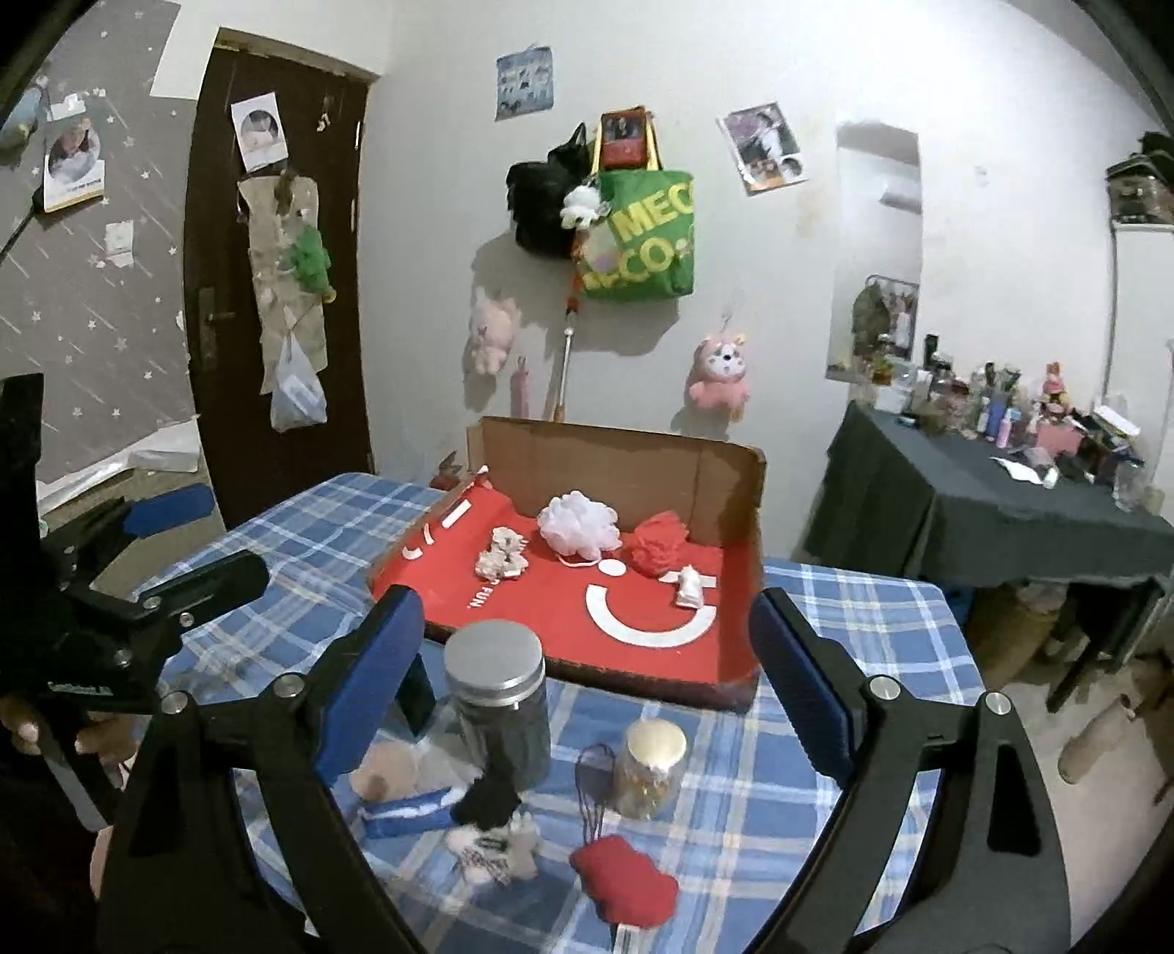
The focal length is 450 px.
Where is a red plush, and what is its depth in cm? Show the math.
Pixel: (654, 548)
Edges: (629, 557), (687, 533)
Apparent size = √((687 − 629)² + (557 − 533)²) = 63 px
Actual size ≈ 7.2 cm
Depth = focal length × actual size / apparent size = 450 × 7.2 / 63 = 51.4 cm
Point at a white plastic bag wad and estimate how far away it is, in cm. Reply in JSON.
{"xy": [299, 402], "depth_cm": 125.7}
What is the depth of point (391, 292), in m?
1.56
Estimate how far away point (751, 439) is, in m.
1.38
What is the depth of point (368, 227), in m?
1.48
